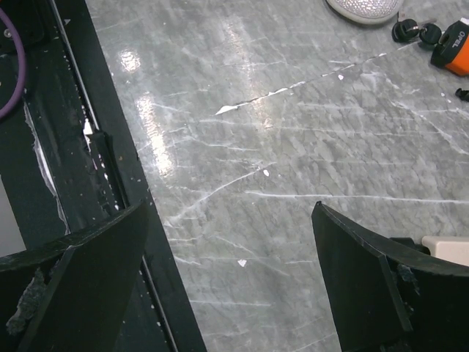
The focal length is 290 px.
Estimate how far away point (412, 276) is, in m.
0.063
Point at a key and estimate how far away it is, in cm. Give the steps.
Location: (430, 33)
Opposite edges: (425, 43), (435, 25)
Size in the image = √((435 − 425)² + (43 − 25)²) = 21 px
Physical size ≈ 2.3 cm
Depth = focal length × physical size / size in the image = 290 × 2.3 / 21 = 31.8 cm
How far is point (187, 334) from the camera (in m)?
0.331
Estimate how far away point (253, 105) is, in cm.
33.6
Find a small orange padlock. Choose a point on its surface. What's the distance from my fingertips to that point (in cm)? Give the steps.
Where the fingertips would meet: pixel (229, 210), depth ≈ 14.9 cm
Small orange padlock: pixel (450, 55), depth ≈ 31.8 cm
Ahead = object depth − fingertip depth = 31.8 − 14.9 = 16.9 cm
Right of the fingertips ≈ 24.0 cm
Down from the fingertips ≈ -15.1 cm
Total distance = √(ahead² + right² + down²) = √(16.9² + 24.0² + (-15.1)²) = 33.0 cm
